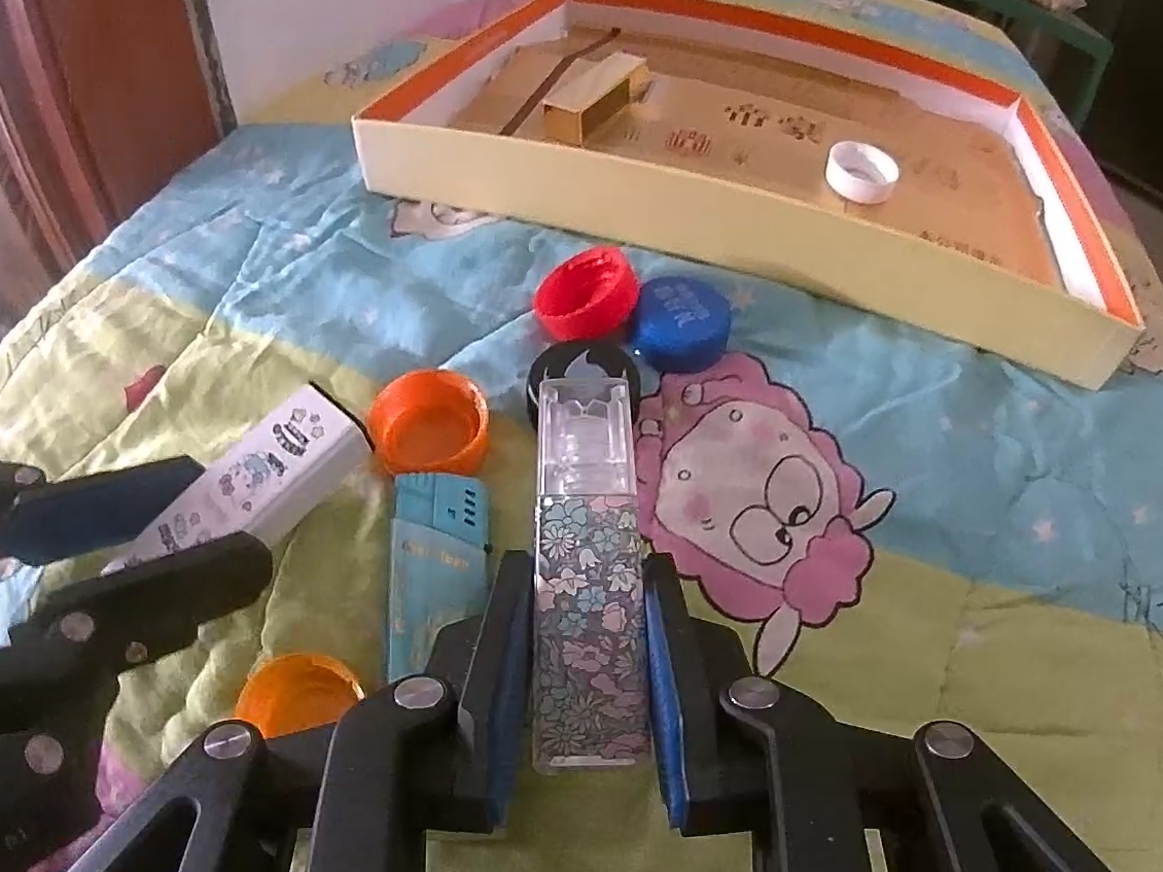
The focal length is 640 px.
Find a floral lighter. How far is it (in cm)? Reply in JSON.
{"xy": [590, 688], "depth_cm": 9.8}
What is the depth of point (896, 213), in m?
0.23
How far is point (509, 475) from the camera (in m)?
0.16
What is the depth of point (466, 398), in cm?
16.0
